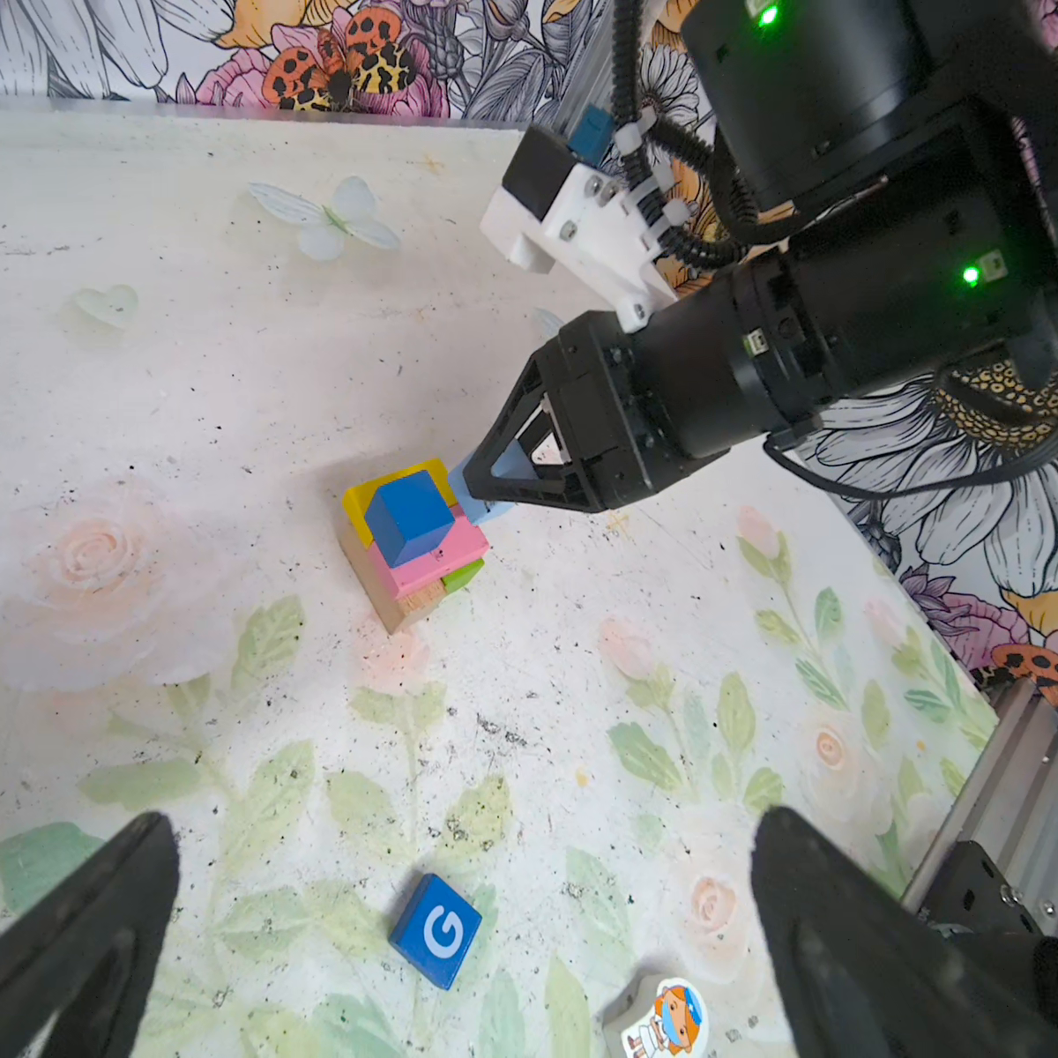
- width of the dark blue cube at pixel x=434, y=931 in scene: 3.3 centimetres
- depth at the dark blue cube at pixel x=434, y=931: 26.0 centimetres
